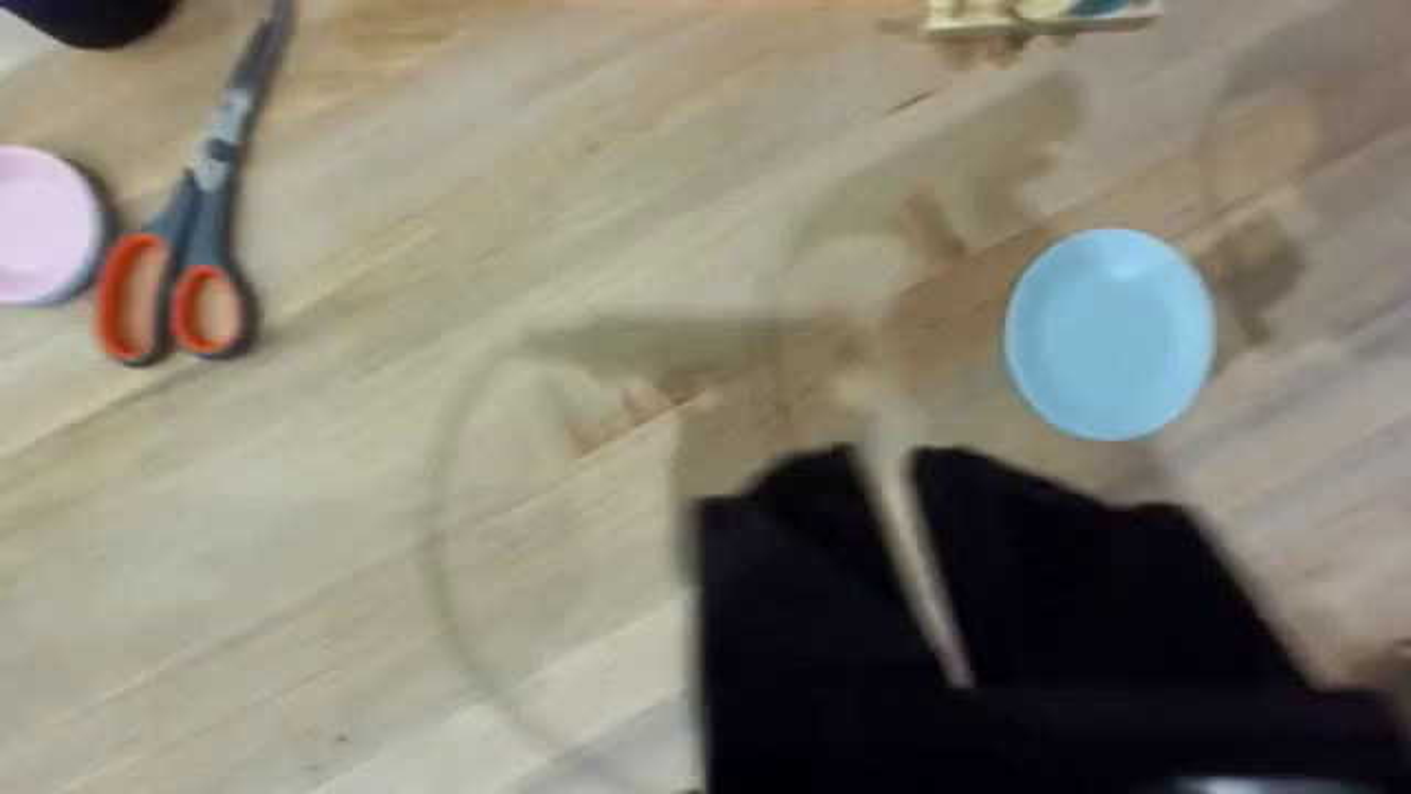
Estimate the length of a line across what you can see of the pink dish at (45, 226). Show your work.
True size ≈ 7.5 cm
Edge pixels: (52, 155), (52, 303)
Size in pixels = 303 - 155 = 148 px
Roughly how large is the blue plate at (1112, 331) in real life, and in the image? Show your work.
True size ≈ 11.7 cm
Edge pixels: (1004, 335), (1215, 335)
Size in pixels = 1215 - 1004 = 211 px
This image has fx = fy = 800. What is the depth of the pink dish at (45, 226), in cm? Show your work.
Distance from the camera = focal length · true size / size in pixels = 800 · 7.5 / 148 = 40.5 cm
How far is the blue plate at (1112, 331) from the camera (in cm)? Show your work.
Distance from the camera = focal length · true size / size in pixels = 800 · 11.7 / 211 = 44.4 cm
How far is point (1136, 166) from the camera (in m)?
0.443
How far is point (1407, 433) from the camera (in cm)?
44.8
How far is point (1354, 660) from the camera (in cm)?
44.7
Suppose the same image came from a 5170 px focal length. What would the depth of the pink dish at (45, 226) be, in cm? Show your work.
Distance from the camera = focal length · true size / size in pixels = 5170 · 7.5 / 148 = 262.0 cm
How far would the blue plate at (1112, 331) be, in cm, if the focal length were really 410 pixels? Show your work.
Distance from the camera = focal length · true size / size in pixels = 410 · 11.7 / 211 = 22.7 cm
